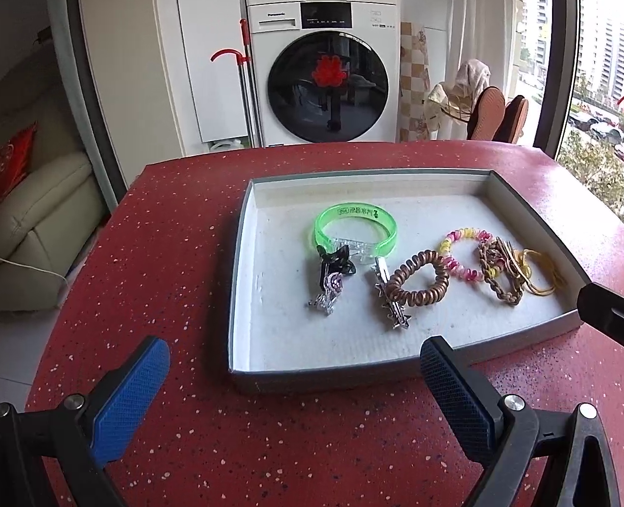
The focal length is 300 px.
### Who's closer to the camera, the point at (117, 365) or the point at (325, 500)?
The point at (325, 500).

### what is the distance from camera to the point at (286, 422) minus the distance to the point at (434, 386)
Around 63 millimetres.

### What is the depth value of the point at (182, 461)?
Around 137 millimetres.

